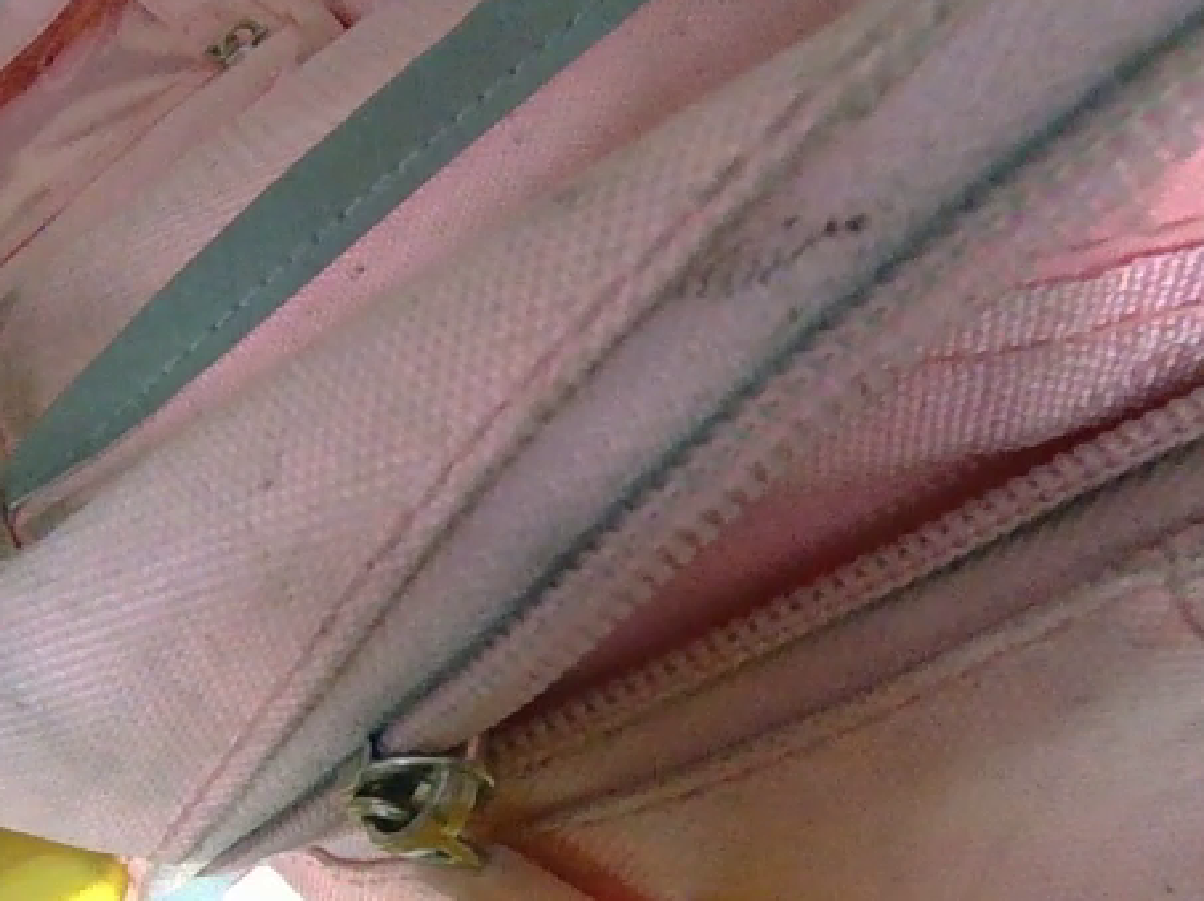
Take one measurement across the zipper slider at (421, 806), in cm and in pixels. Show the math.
Physical span ~ 1.0 cm
Opposite edges: (350, 800), (480, 811)
Apparent span = sqrt((480 - 350)**2 + (811 - 800)**2) = 130 px
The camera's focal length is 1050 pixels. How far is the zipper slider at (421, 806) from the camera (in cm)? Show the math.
Distance = focal length * physical span / apparent span = 1050 * 1.0 / 130 = 8.1 cm
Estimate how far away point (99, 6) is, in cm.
27.5
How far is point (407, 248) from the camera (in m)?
0.110
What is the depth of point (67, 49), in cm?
27.5
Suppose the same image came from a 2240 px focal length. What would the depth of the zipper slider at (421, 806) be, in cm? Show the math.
Distance = focal length * physical span / apparent span = 2240 * 1.0 / 130 = 17.2 cm
